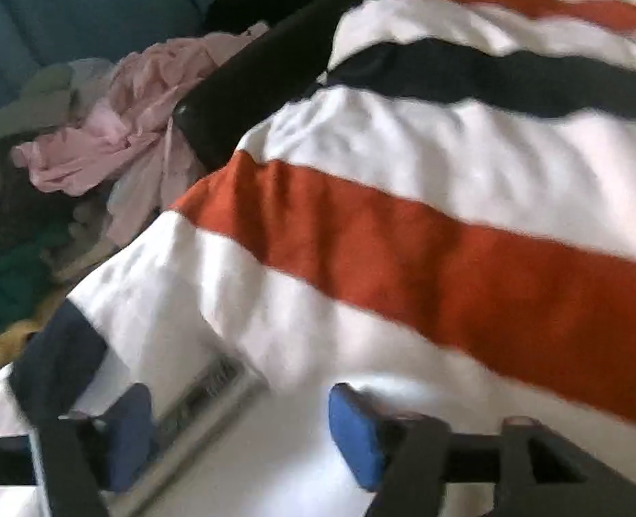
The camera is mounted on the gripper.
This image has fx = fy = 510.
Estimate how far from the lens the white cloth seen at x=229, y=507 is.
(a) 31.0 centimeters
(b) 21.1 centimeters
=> (b) 21.1 centimeters
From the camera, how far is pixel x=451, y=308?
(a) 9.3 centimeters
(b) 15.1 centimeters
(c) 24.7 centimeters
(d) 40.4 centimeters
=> (c) 24.7 centimeters
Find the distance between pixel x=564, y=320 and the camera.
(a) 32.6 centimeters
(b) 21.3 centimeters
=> (b) 21.3 centimeters
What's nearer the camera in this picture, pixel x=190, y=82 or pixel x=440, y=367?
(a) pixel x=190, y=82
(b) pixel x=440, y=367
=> (b) pixel x=440, y=367
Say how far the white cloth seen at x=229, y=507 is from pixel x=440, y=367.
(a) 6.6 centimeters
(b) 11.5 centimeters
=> (b) 11.5 centimeters
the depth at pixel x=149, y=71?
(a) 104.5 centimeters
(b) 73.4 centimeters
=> (a) 104.5 centimeters
